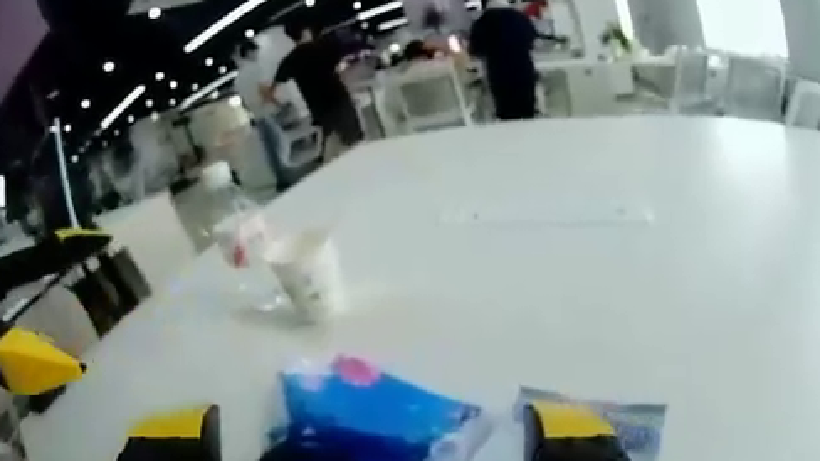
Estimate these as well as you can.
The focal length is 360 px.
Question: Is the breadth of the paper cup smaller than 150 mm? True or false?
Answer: true

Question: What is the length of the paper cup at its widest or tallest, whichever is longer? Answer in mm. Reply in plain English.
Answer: around 92 mm

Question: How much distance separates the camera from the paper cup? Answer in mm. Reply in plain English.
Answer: 318 mm from the camera.

